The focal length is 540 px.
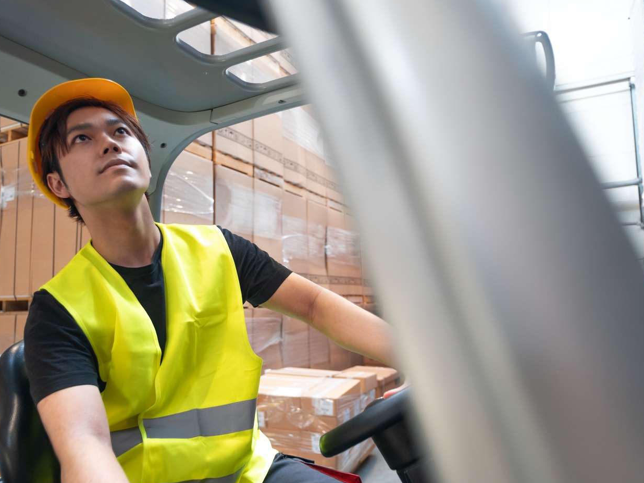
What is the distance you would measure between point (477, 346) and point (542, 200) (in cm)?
7

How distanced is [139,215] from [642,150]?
288 cm

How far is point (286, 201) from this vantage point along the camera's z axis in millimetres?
4398

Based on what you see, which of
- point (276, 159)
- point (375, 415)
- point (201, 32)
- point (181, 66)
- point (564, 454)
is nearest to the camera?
point (564, 454)

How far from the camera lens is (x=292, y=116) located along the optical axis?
15.5ft

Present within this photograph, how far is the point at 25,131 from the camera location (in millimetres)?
3272

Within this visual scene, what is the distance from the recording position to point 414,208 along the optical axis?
9.6 inches

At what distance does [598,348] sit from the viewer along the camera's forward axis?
22cm

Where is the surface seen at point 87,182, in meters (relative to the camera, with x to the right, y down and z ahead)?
(-0.57, -0.14, 1.26)

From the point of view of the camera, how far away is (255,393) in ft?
4.16

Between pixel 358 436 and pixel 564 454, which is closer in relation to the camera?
pixel 564 454

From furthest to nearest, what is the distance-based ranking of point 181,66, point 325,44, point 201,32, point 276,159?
point 276,159 > point 201,32 > point 181,66 > point 325,44

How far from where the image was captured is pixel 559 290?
0.74 ft

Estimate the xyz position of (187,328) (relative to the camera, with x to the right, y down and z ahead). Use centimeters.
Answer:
(-30, 20, 119)

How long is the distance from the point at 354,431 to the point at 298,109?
364 cm

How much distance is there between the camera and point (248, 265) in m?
1.42

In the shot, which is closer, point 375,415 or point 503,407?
point 503,407

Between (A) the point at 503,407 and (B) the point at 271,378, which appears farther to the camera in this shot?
(B) the point at 271,378

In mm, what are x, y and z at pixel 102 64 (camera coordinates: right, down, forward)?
(-543, -438, 1294)

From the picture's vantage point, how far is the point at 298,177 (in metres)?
4.80

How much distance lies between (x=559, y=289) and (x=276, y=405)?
9.77 feet

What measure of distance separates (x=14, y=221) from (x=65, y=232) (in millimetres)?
522

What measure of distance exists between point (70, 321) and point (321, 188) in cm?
441
